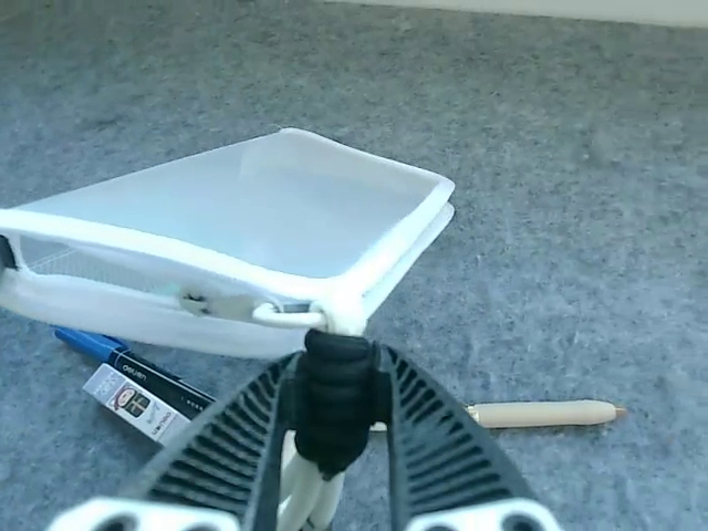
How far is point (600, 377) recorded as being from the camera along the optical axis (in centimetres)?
24.7

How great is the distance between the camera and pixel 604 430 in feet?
0.763

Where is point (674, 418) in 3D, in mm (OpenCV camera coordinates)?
(144, 71, 234)

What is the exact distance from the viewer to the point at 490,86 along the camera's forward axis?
377 mm

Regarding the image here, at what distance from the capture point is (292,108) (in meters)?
0.376

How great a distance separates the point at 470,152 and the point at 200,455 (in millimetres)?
292

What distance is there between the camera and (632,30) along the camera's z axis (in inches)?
16.02

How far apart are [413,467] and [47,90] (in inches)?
18.04

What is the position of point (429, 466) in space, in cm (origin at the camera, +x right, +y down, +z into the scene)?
(1.1, 3.5, 8.7)

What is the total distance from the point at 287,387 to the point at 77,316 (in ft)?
0.248

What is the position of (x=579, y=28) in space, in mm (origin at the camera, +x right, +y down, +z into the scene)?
(175, -196, 412)

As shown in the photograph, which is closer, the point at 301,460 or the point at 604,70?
the point at 301,460

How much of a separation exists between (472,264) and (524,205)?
57mm

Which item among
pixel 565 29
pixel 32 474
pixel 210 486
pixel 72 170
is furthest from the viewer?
pixel 565 29

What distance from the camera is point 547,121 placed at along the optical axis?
0.352 metres

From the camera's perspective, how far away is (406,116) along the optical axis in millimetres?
363

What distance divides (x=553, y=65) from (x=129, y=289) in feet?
1.184

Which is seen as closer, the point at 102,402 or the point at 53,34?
the point at 102,402

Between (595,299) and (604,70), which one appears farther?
(604,70)

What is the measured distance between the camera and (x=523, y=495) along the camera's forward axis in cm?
8.0

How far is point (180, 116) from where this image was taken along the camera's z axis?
0.379 meters

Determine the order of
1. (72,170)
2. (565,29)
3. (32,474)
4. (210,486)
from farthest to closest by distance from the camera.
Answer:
(565,29) → (72,170) → (32,474) → (210,486)

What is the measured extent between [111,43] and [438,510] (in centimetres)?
49.3
